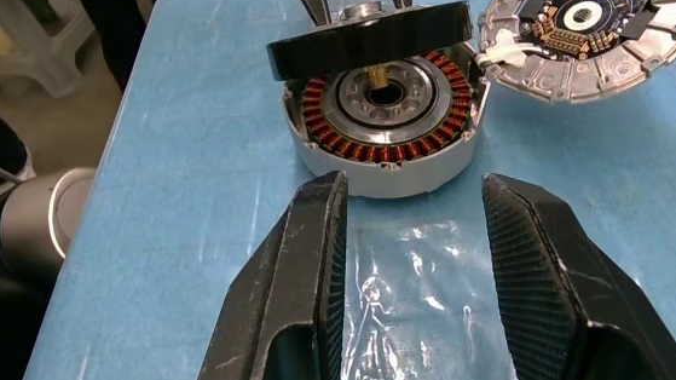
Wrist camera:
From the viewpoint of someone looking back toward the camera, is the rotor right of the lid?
yes

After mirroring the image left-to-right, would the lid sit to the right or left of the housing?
left

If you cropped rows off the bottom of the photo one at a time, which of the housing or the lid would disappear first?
the housing

